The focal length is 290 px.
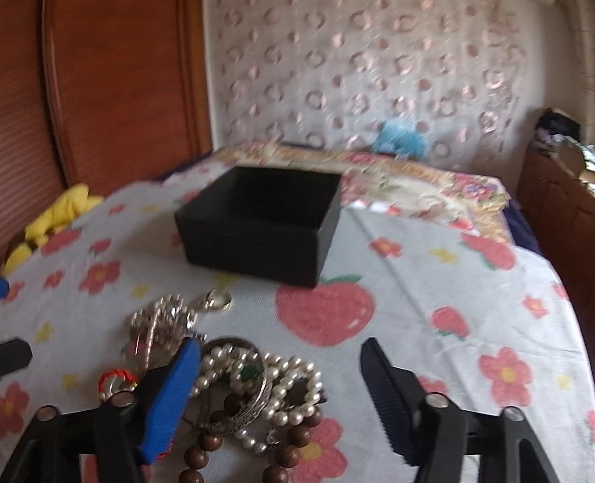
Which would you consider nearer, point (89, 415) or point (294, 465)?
point (89, 415)

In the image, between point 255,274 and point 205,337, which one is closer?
point 205,337

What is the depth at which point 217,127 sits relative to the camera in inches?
88.62

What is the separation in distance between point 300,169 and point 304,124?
1.924 meters

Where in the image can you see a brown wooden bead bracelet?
[234,473]

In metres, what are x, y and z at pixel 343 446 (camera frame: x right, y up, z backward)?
(0.027, -0.112, -0.127)

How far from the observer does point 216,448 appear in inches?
4.68

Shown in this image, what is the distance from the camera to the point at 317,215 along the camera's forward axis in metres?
0.314

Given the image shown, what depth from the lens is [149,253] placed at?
0.279 metres

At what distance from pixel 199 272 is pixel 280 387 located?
5.76 inches

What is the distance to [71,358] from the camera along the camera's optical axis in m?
0.161

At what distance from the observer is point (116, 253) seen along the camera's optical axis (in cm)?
28.1

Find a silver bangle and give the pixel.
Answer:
[244, 403]

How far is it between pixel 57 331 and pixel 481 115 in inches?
88.41

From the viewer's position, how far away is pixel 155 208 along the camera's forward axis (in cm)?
37.0

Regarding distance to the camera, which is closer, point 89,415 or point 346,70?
point 89,415

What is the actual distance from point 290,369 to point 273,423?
3.5 cm

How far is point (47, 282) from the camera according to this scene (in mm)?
236

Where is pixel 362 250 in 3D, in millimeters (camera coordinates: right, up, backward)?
(65, -9, -280)
